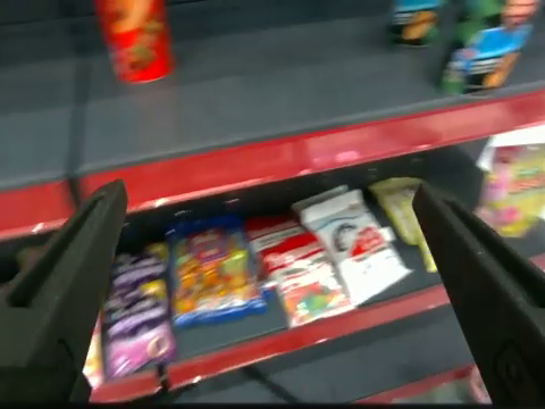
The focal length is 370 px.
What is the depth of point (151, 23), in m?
0.422
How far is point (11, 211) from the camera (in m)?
0.326
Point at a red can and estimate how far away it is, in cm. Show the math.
Location: (135, 27)
Edge pixels: (108, 43), (169, 34)
Span in the image = sqrt((169 - 108)^2 + (43 - 34)^2) = 62 px
Real span ≈ 7.2 cm
Depth = focal length * real span / span in the image = 370 * 7.2 / 62 = 43.0 cm
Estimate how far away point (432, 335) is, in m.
1.029
